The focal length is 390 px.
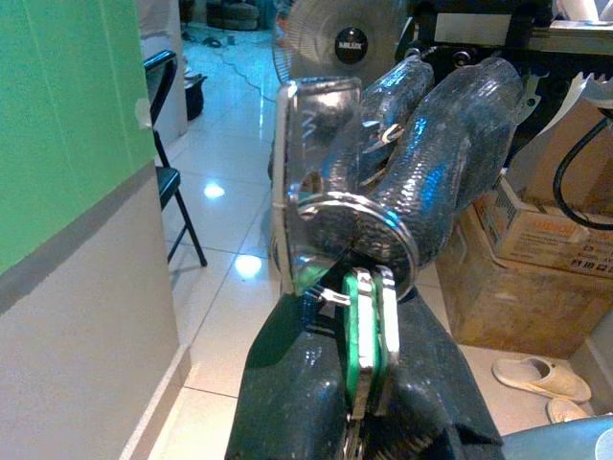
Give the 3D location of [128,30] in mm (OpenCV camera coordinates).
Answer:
(-248, -272, 516)

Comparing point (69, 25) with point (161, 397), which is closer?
point (69, 25)

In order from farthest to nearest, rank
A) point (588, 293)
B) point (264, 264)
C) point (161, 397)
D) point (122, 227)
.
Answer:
point (264, 264)
point (588, 293)
point (161, 397)
point (122, 227)

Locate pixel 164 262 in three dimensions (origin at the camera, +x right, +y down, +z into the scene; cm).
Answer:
(-30.4, 6.2, 79.2)

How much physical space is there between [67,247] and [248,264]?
0.868m

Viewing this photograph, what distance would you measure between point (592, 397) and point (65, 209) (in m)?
1.273

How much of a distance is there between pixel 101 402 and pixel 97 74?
1.684 ft

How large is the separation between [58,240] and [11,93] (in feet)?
0.590

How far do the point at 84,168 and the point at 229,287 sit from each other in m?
0.817

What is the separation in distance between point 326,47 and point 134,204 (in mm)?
744

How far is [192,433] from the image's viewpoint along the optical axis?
0.880 metres

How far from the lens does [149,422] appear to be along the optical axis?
2.670 feet

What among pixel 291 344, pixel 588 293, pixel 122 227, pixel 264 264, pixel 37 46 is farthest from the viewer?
pixel 264 264

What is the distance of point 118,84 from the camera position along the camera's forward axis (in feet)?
1.686

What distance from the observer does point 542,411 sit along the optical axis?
1.017 meters

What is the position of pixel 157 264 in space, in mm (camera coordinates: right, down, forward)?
(-307, 64, 765)

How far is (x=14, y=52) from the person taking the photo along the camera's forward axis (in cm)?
35.1

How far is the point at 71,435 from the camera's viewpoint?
0.570m

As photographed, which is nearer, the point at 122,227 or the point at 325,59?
the point at 122,227

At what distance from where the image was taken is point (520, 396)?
1.048m

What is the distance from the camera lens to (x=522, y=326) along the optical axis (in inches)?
43.83

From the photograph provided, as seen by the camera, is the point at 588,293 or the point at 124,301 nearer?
the point at 124,301

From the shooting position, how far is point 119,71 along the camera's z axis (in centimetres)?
50.9
